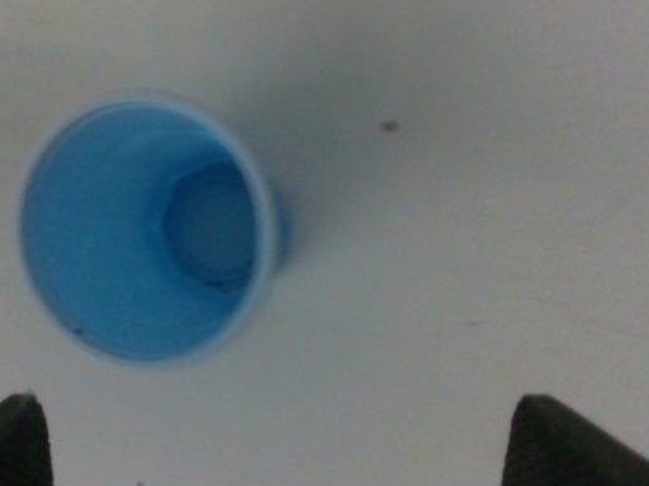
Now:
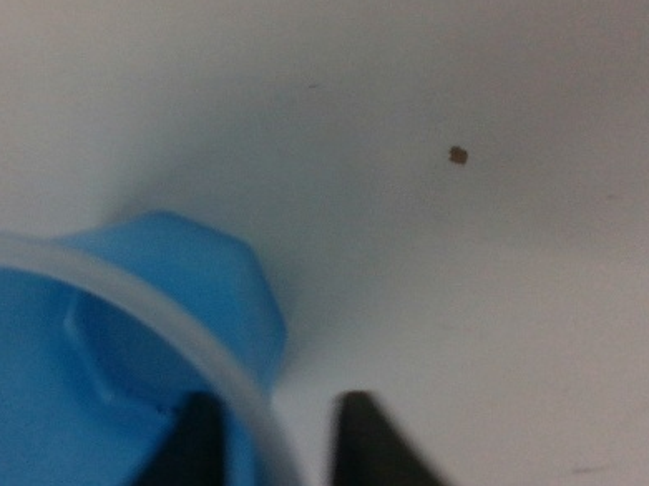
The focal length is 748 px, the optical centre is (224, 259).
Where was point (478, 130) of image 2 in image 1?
[404, 113]
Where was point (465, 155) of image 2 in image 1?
[392, 127]
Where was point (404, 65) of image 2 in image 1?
[362, 77]
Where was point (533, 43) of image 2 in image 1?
[433, 65]
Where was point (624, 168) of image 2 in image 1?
[486, 134]
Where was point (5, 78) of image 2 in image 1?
[135, 84]
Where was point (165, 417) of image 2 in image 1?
[211, 288]
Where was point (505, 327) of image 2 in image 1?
[421, 230]
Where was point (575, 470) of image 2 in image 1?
[465, 322]
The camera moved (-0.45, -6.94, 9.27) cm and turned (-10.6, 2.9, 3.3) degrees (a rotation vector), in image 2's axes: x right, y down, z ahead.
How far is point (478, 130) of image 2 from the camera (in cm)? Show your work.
Match in image 1: (404, 113)
Lens distortion: small
With the camera's turn undone = (404, 113) rotated by (10.6, -2.9, -3.3) degrees = (360, -45)
Disparity in y = -45 - 130 = -175 px
Pixels from centre = -45 - 259 = -304 px
Depth = (focal length × move down - pixels from centre × move ahead) / disparity = (748 × (-6.94) - (-304) × 9.27) / (-175) = (-5191.12 - (-2818.08)) / (-175) = -2373.04 / (-175) = 13.6 cm
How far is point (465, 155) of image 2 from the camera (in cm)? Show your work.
Match in image 1: (392, 127)
Lens distortion: small
With the camera's turn undone = (392, 127) rotated by (10.6, -2.9, -3.3) degrees = (348, -29)
Disparity in y = -29 - 155 = -184 px
Pixels from centre = -29 - 259 = -288 px
Depth = (focal length × move down - pixels from centre × move ahead) / disparity = (748 × (-6.94) - (-288) × 9.27) / (-184) = (-5191.12 - (-2669.76)) / (-184) = -2521.36 / (-184) = 13.7 cm
